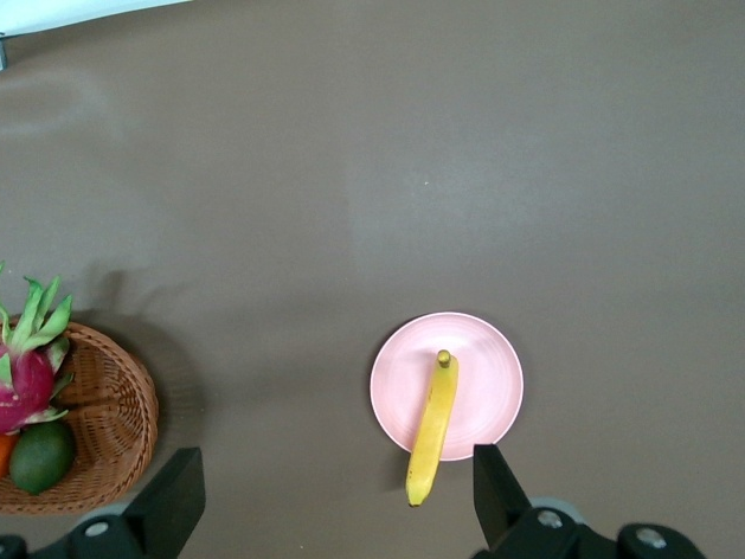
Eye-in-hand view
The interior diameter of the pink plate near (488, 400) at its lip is 18.1 cm.
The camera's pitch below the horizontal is 86°.
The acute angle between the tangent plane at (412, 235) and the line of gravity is 90°.
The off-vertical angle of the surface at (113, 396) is 89°.
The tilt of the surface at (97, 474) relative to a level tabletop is 48°.
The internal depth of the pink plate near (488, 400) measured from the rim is 1.2 cm.
